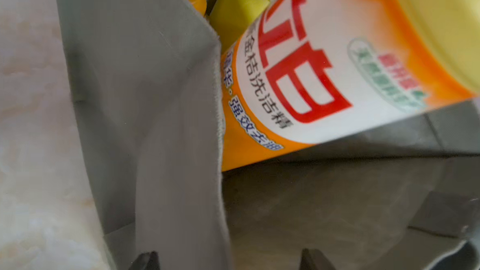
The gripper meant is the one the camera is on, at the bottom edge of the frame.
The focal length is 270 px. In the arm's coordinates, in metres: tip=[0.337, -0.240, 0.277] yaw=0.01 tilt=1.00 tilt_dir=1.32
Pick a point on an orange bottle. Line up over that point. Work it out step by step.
Orange bottle: pixel (320, 70)
Spot straight below the gripper: (142, 266)
Gap right in the image: about 0.014 m
Gap up in the image: about 0.051 m
Image right, in the arm's axes = (cos(yaw), sin(yaw)) = (cos(0.01), sin(0.01)) = (1.000, 0.010)
Image up, in the arm's axes = (-sin(yaw), cos(yaw)) = (-0.010, 1.000)
Move = gap right * image right + gap up * image up = 0.014 * (1.000, 0.010) + 0.051 * (-0.010, 1.000) = (0.013, 0.051) m
Goal = tip + move = (0.337, -0.240) + (0.013, 0.051) = (0.350, -0.189) m
Length of the move = sqrt(0.013^2 + 0.051^2) = 0.053 m
Already lined up (within 0.02 m)? 0.053 >= 0.02, so no
